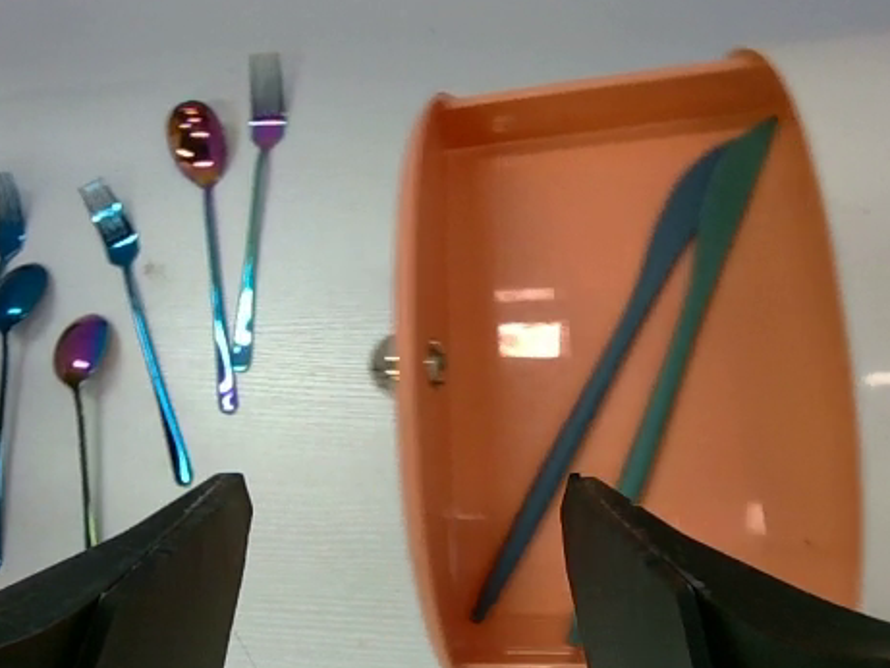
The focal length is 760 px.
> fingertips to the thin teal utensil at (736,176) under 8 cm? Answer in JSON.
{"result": false}
